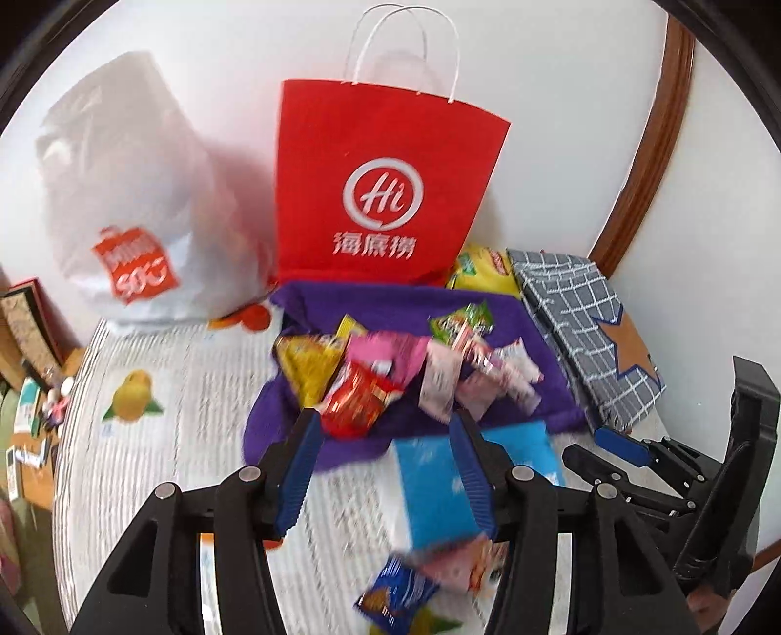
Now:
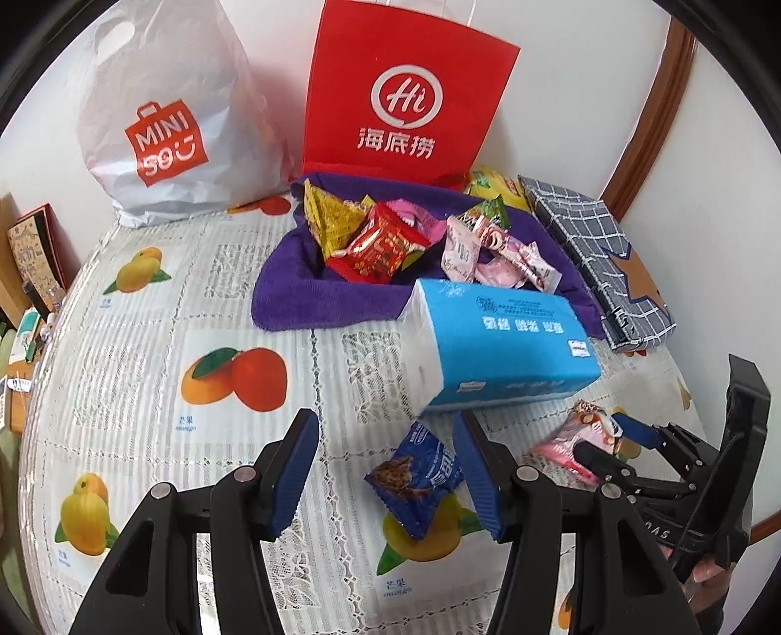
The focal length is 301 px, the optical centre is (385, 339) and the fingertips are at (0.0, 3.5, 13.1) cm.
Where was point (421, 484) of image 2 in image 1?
[397, 608]
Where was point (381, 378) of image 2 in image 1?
[364, 519]
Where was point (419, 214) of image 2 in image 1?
[397, 349]
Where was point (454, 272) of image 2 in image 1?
[432, 403]
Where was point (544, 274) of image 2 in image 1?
[524, 396]
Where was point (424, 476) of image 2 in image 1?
[399, 601]
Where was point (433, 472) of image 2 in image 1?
[407, 597]
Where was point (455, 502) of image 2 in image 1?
[427, 613]
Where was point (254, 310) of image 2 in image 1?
[245, 458]
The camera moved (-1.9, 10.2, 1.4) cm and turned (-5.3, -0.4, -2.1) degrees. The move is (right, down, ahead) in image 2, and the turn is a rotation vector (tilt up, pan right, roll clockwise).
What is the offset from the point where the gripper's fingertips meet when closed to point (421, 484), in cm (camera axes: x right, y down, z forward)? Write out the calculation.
In image 1: (397, 608)
Lens distortion: too large to triangulate
Depth by eye ~ 16.7 cm
Right of the camera ~ 2.2 cm
Down from the camera ~ 8.9 cm
From the fingertips = (right, down, depth) - fingertips = (2.2, 8.9, 16.7) - (0.0, 3.5, 13.1) = (2.2, 5.4, 3.6) cm
Between the fingers? no
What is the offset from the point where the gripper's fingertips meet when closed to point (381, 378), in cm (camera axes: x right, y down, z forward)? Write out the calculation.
In image 1: (364, 519)
Lens distortion: too large to triangulate
Depth by eye ~ 22.4 cm
Right of the camera = (x - centre x) * depth / focal length = (381 - 385) * 22.4 / 301 = -0.3 cm
Down from the camera = (y - centre y) * depth / focal length = (378 - 339) * 22.4 / 301 = 2.9 cm
From the fingertips = (right, down, depth) - fingertips = (-0.3, 2.9, 22.4) - (0.0, 3.5, 13.1) = (-0.3, -0.6, 9.3) cm
Between the fingers? no
